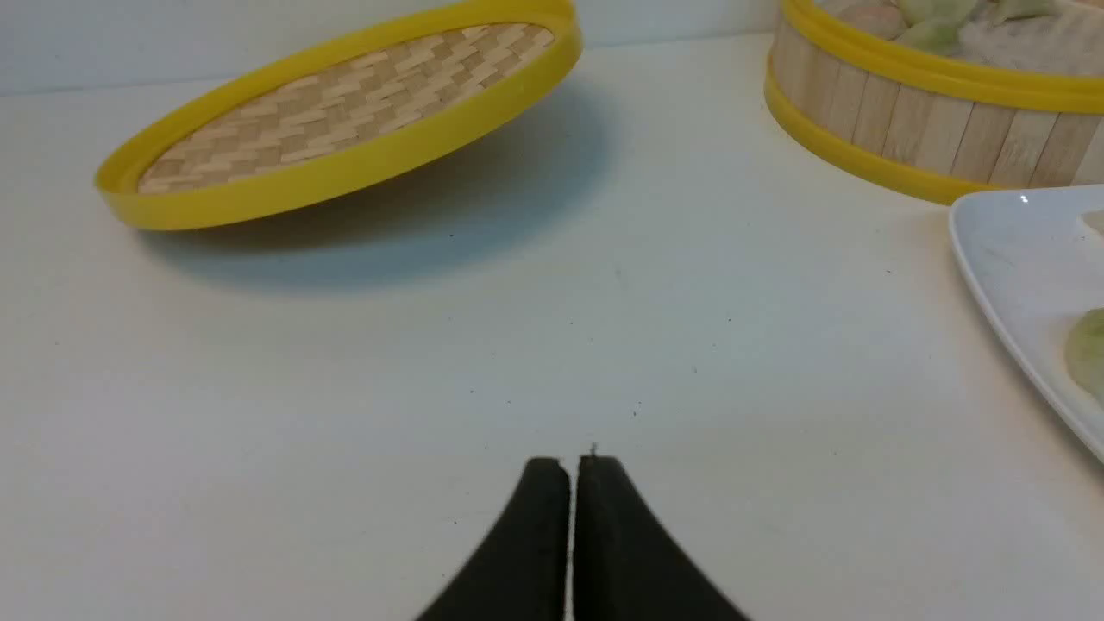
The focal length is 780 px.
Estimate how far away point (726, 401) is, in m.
0.302
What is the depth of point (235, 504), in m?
0.275
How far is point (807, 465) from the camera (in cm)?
27.8
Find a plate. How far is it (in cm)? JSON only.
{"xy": [1029, 248], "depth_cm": 35.0}
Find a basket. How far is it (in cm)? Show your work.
Pixel: (944, 128)
Edges: (915, 195), (951, 59)
Size in pixels = √((951 - 915)² + (195 - 59)²) = 141 px
Physical size ≈ 6.8 cm
Depth = focal length × physical size / size in pixels = 780 × 6.8 / 141 = 37.6 cm
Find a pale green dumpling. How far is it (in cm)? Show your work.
Pixel: (933, 35)
Edges: (908, 29), (958, 42)
Size in pixels = √((958 - 908)² + (42 - 29)²) = 52 px
Physical size ≈ 3.0 cm
Depth = focal length × physical size / size in pixels = 780 × 3.0 / 52 = 45.0 cm
